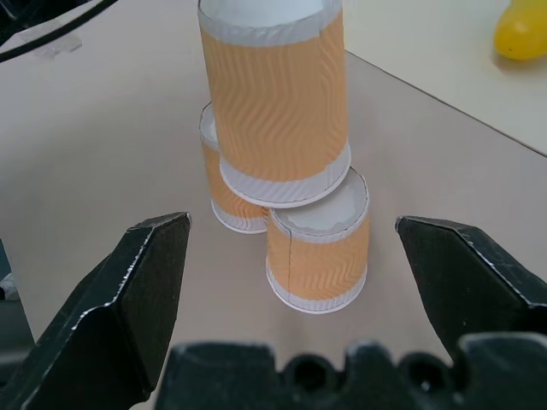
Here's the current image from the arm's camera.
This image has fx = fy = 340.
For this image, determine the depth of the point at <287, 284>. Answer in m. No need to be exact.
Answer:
0.20 m.
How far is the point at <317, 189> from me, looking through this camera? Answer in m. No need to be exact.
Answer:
0.15 m.
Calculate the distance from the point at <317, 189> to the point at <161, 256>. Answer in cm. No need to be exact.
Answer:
9 cm.
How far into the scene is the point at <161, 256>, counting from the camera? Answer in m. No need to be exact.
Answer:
0.08 m.
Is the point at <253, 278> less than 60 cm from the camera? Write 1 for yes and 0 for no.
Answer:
1
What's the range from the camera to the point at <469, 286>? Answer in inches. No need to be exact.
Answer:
3 in.
